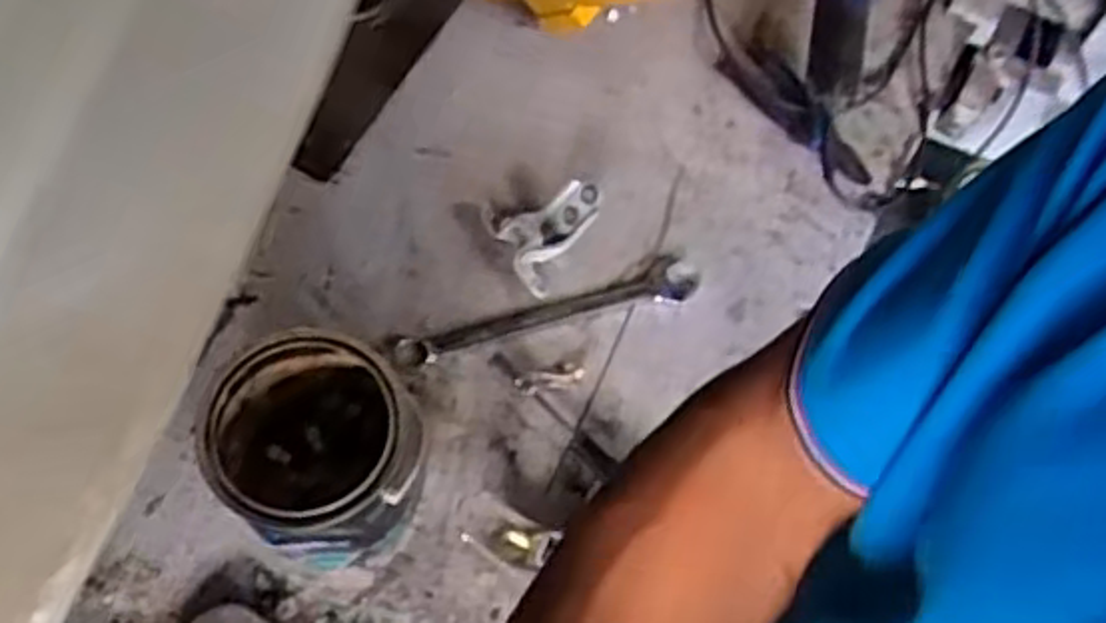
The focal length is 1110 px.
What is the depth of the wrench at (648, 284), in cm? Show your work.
Edges: (387, 351), (700, 272)
Physical span across the line of sight ≈ 29.8 cm
Span in pixels = √((700 − 387)² + (351 − 272)²) = 323 px
Distance = focal length × physical span / span in pixels = 1110 × 29.8 / 323 = 102.4 cm
